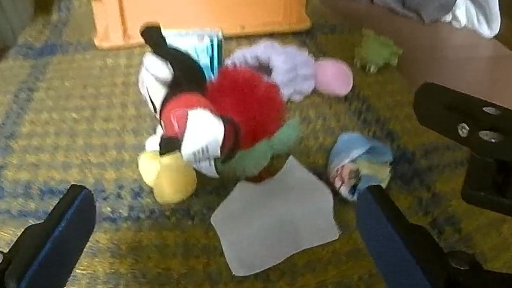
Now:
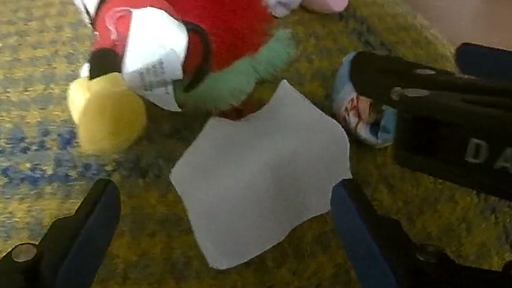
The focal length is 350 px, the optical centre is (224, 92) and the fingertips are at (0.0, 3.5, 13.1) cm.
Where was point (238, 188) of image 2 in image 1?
[254, 227]
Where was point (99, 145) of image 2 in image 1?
[165, 199]
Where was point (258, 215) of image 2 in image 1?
[267, 246]
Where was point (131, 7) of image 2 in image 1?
[187, 108]
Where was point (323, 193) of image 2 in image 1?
[314, 233]
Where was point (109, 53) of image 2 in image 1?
[173, 140]
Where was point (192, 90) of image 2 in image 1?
[226, 163]
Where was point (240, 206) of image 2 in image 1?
[255, 239]
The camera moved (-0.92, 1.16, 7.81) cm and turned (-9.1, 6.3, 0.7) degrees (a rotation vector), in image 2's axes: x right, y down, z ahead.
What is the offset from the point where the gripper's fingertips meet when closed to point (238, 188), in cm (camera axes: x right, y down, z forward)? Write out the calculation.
Same point in image 1: (254, 227)
Lens distortion: too large to triangulate
Depth by eye ~ 13.4 cm
Right of the camera = (x - centre x) * depth / focal length = (238 - 224) * 13.4 / 350 = 0.5 cm
Down from the camera = (y - centre y) * depth / focal length = (188 - 92) * 13.4 / 350 = 3.7 cm
From the fingertips = (right, down, depth) - fingertips = (0.5, 3.7, 13.4) - (0.0, 3.5, 13.1) = (0.5, 0.2, 0.3) cm
If I closed now, would that point be between the fingertips? yes
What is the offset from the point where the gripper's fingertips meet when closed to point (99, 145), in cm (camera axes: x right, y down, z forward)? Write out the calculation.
Same point in image 1: (165, 199)
Lens distortion: too large to triangulate
Depth by eye ~ 11.5 cm
Right of the camera ~ -4.4 cm
Down from the camera ~ 1.9 cm
From the fingertips = (right, down, depth) - fingertips = (-4.4, 1.9, 11.5) - (0.0, 3.5, 13.1) = (-4.4, -1.6, -1.6) cm
If I closed now, would that point be between the fingertips? no
